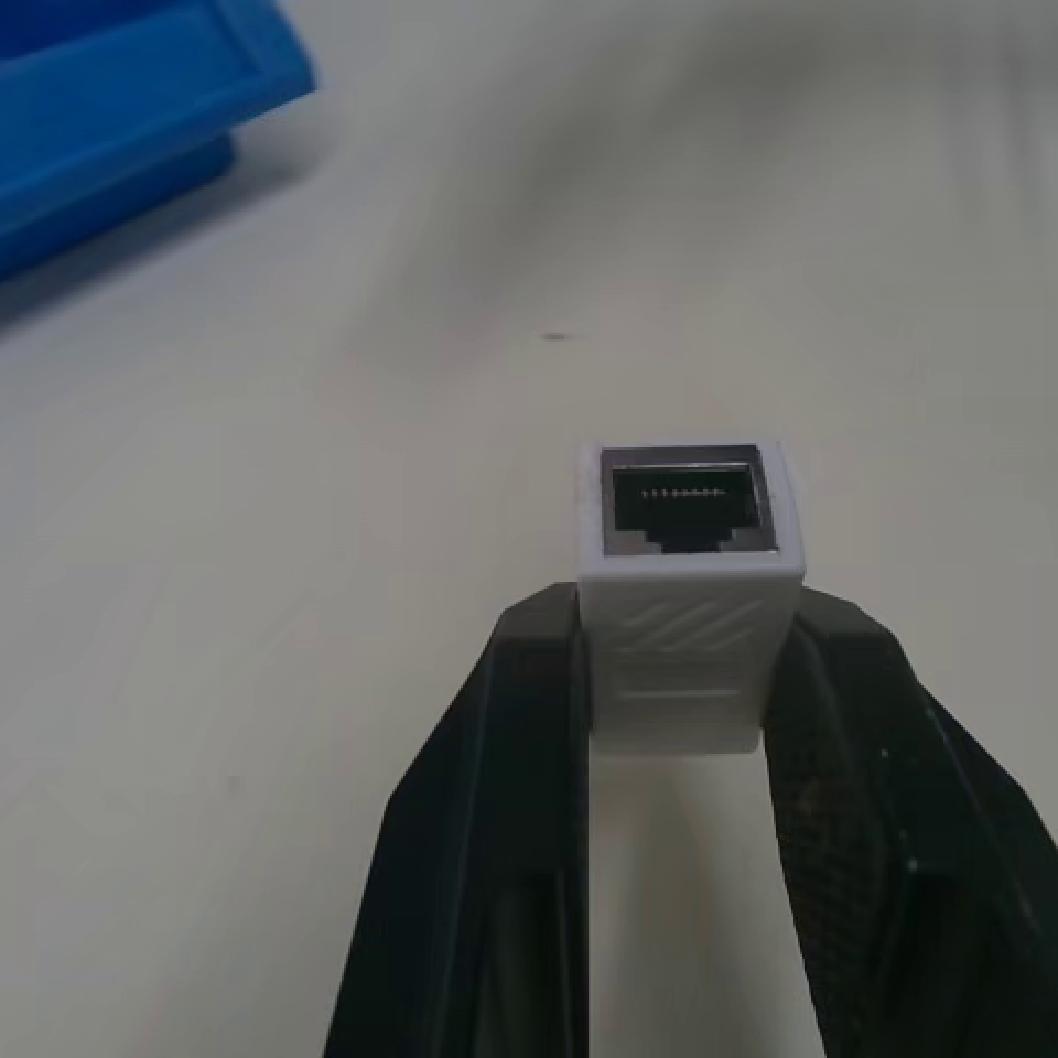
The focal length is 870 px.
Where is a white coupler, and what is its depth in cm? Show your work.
Pixel: (686, 580)
Endpoints: (581, 601), (799, 596)
Span in pixels = sqrt((799 - 581)**2 + (601 - 596)**2) = 218 px
Actual span ~ 2.0 cm
Depth = focal length * actual span / span in pixels = 870 * 2.0 / 218 = 8.0 cm
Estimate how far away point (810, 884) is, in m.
0.077
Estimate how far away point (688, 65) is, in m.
0.283
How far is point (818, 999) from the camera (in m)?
0.075
